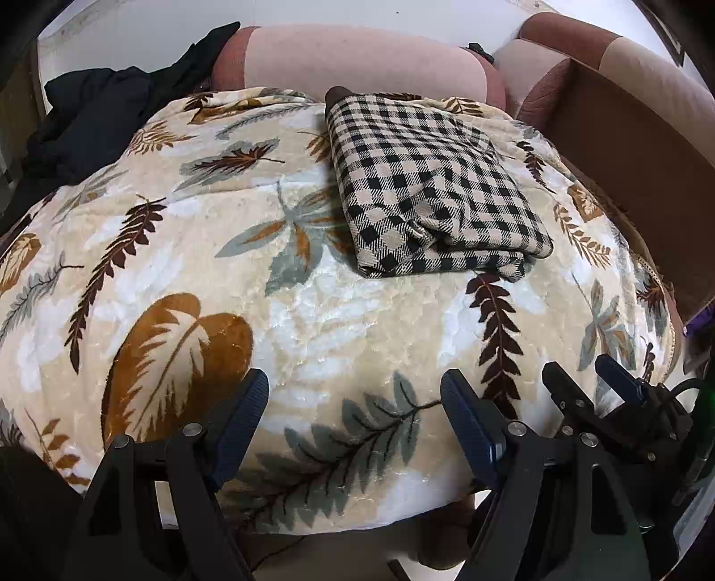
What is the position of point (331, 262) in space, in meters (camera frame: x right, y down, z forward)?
(-0.021, -0.034, 0.238)

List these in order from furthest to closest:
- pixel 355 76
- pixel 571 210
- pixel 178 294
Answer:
pixel 355 76 > pixel 571 210 > pixel 178 294

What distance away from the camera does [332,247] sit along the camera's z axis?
24.9 centimetres

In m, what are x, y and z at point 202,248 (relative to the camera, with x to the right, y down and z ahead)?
(-0.145, -0.049, 0.229)

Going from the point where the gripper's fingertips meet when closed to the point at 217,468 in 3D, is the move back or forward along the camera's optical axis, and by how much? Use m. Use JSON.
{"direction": "back", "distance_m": 0.069}

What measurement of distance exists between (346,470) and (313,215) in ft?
0.77

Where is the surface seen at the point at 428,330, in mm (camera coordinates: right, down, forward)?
(57, 23, 210)

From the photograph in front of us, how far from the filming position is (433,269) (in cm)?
23.6

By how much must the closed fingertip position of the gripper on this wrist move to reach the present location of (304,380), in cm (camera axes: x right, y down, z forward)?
(-3.4, 1.8, 4.7)

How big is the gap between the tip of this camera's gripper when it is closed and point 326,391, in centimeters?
5.4

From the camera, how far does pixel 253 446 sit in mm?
151

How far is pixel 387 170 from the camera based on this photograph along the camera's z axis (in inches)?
9.66

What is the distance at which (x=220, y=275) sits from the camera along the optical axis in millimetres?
214

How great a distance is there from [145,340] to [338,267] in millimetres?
175

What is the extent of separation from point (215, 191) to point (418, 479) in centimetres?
34.7

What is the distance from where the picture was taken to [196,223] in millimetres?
247

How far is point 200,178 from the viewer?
0.955 ft

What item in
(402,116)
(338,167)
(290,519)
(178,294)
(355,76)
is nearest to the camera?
(290,519)

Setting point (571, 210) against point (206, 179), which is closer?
point (206, 179)

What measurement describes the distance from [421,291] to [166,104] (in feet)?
2.17

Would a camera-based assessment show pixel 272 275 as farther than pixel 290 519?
Yes

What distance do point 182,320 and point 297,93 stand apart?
59.6 centimetres

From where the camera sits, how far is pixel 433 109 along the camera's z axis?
21.12 inches

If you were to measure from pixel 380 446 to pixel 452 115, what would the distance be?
0.71m

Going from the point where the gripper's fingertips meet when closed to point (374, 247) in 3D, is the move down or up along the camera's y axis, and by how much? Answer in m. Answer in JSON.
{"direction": "up", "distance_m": 0.077}

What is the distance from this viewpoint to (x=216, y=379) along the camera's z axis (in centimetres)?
16.7

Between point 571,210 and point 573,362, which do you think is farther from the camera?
point 571,210
